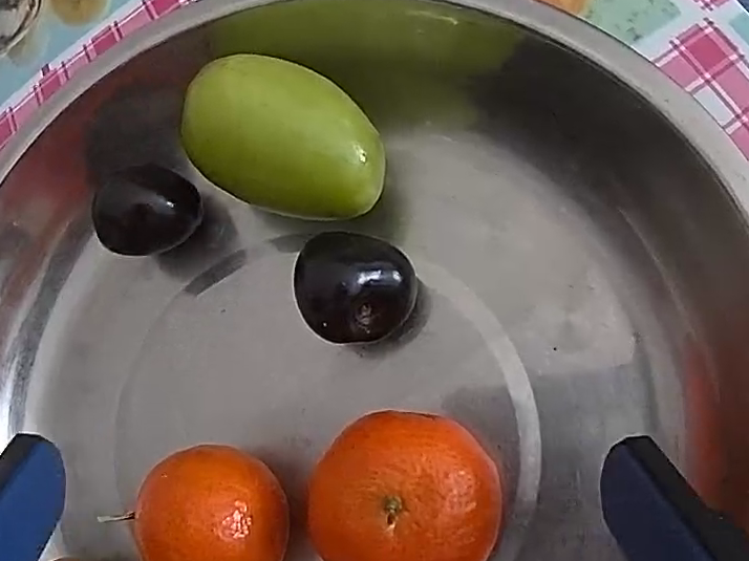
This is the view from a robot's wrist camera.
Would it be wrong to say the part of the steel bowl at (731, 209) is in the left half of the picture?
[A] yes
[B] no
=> A
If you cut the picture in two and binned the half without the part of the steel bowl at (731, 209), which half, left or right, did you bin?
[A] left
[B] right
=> A
